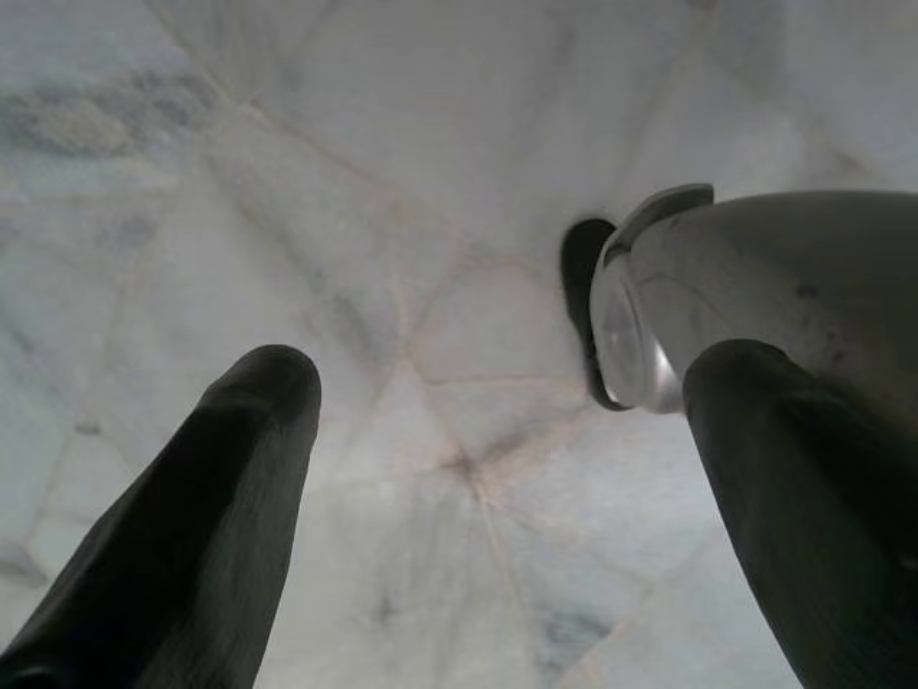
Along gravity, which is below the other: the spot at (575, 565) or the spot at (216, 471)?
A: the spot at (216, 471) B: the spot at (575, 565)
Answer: B
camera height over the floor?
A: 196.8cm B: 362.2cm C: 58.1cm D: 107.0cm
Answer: C
